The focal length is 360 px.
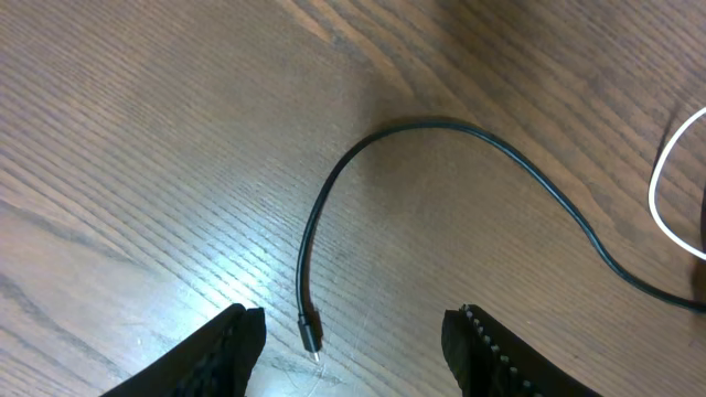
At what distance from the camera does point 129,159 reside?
0.715ft

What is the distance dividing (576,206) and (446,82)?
0.119 m

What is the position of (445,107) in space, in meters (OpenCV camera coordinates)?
(0.056, -0.058, 0.225)

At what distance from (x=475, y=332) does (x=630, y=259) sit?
22.7cm

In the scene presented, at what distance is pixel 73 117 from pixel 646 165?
365 mm

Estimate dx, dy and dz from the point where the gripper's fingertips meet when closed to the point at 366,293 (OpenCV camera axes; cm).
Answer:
(0.8, 2.8, 13.7)

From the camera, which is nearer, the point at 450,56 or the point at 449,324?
the point at 449,324

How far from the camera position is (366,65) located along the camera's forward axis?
0.723ft

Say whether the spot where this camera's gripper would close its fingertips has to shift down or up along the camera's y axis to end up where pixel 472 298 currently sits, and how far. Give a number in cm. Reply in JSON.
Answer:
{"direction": "down", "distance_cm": 3.2}

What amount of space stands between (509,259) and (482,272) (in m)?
0.020

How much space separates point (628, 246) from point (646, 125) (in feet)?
0.265

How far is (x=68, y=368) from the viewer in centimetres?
22.7

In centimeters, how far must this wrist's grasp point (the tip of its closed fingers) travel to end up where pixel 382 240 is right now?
13.6

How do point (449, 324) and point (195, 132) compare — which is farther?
point (195, 132)

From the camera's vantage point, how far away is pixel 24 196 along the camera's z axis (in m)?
0.217

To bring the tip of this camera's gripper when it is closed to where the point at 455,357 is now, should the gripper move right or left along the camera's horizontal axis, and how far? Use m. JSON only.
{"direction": "right", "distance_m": 0.022}

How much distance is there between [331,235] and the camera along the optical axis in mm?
228

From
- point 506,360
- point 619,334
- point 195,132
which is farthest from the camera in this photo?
point 619,334

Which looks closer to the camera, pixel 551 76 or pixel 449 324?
pixel 449 324

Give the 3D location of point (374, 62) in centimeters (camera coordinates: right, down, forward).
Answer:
(1.1, -8.4, 22.0)

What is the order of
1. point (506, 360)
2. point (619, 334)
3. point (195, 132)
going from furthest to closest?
point (619, 334) → point (195, 132) → point (506, 360)

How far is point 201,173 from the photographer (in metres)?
0.221

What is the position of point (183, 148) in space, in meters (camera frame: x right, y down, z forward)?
(-0.106, -0.031, 0.219)

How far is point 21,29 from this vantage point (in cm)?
20.9

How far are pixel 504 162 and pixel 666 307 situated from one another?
153 millimetres

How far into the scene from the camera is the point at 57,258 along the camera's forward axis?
0.221 metres

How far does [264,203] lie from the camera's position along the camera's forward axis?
0.736 feet
